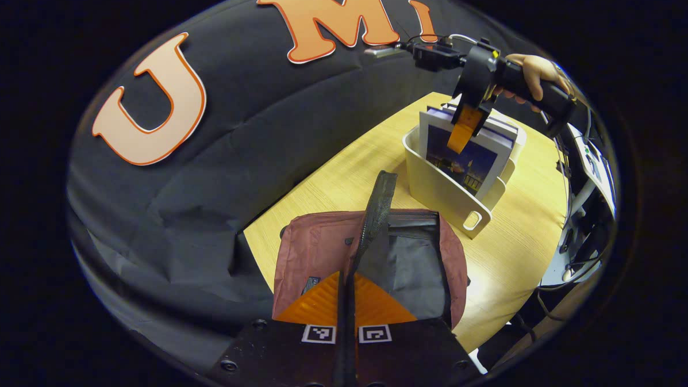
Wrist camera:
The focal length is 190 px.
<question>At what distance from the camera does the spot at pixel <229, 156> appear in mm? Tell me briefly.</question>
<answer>I'd estimate 345 mm.</answer>
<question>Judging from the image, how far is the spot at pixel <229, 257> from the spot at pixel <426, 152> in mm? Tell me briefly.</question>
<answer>Straight line: 621 mm.</answer>
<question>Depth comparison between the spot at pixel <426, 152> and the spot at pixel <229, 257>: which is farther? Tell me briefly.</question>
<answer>The spot at pixel <229, 257> is further.</answer>
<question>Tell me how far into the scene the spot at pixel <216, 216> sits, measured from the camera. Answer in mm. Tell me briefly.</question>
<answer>It's about 435 mm away.</answer>
